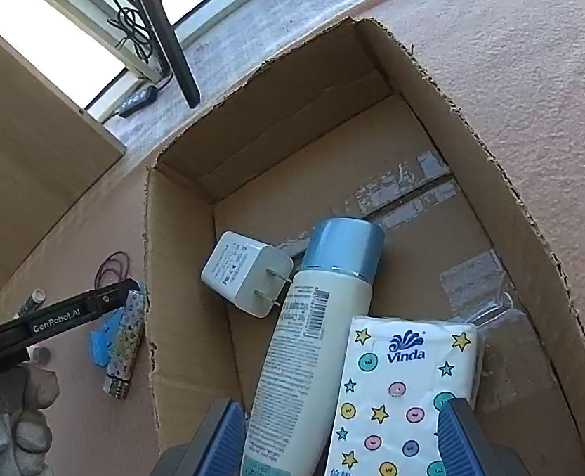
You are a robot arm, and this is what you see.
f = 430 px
1. is the surface at x=320, y=72 behind the surface at x=222, y=456 depth-wise
(Y/N)
Y
2. Which of the surface at x=124, y=442 and the surface at x=289, y=17 is the camera farther from?
the surface at x=289, y=17
3. From where this photo was taken, how far away is the surface at x=522, y=211, in metres?
0.13 metres
4. In terms of distance to the camera, which is greater: the surface at x=560, y=95 or the surface at x=534, y=260?
the surface at x=560, y=95
5. how far is it the surface at x=124, y=442 to the surface at x=560, y=95
Measure in metres.
0.37 metres
